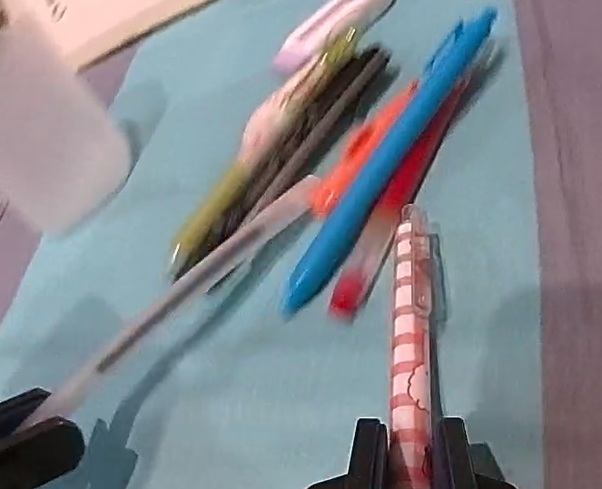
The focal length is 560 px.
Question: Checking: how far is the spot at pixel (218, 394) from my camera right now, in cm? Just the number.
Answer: 17.8

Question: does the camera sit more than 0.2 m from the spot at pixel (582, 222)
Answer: No

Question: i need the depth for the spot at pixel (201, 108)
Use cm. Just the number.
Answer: 29.1

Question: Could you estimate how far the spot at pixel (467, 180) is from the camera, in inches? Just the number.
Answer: 7.4

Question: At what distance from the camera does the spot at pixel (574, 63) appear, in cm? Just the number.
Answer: 20.1

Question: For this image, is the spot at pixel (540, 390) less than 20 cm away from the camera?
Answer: Yes

